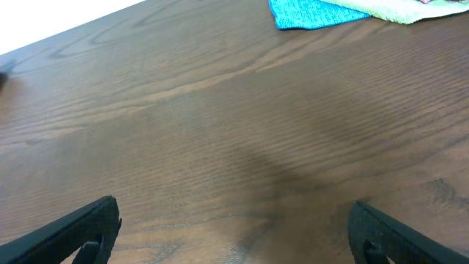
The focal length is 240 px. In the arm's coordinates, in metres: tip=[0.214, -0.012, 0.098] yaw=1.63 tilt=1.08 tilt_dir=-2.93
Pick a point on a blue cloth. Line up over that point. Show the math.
Blue cloth: pixel (298, 14)
Spot straight below the gripper: (273, 258)
Error right in the image ≈ 0.067 m
Error up in the image ≈ 0.304 m
Image right, in the arm's axes = (cos(yaw), sin(yaw)) = (cos(1.63), sin(1.63)) = (-0.059, 0.998)
Image up, in the arm's axes = (-sin(yaw), cos(yaw)) = (-0.998, -0.059)
Move = error right × image right + error up × image up = 0.067 × (-0.059, 0.998) + 0.304 × (-0.998, -0.059) = (-0.307, 0.049) m
Goal = tip + move = (0.214, -0.012) + (-0.307, 0.049) = (-0.093, 0.037) m
Distance to move = √((-0.307)² + 0.049²) = 0.311 m
Lined up already (within 0.02 m)? 0.311 ≥ 0.02, so no
